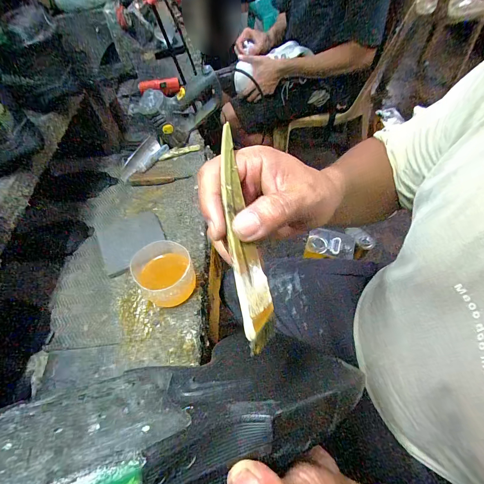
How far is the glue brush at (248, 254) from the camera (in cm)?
17.1
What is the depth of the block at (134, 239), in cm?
54.1
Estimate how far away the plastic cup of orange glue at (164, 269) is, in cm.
45.9
